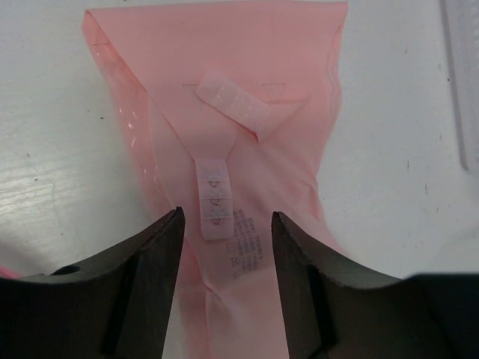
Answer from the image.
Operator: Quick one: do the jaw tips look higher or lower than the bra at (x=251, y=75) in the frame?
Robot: Lower
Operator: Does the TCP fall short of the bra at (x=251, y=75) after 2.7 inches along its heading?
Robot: Yes
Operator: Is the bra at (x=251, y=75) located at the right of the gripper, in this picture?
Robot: Yes
